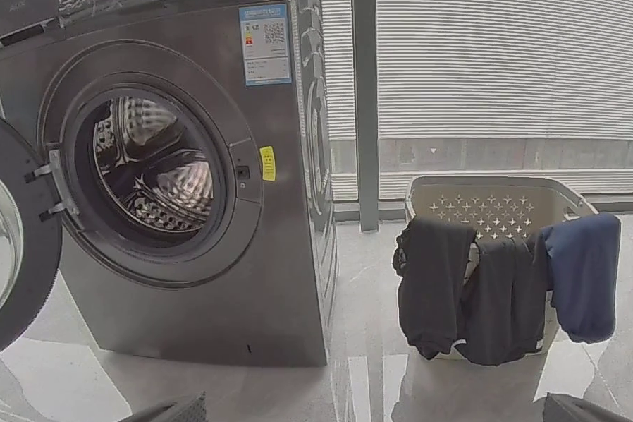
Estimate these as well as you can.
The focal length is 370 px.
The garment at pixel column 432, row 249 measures 11 cm across.
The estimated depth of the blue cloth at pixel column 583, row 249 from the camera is 60 cm.
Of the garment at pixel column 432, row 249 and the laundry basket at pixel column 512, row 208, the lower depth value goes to the garment.
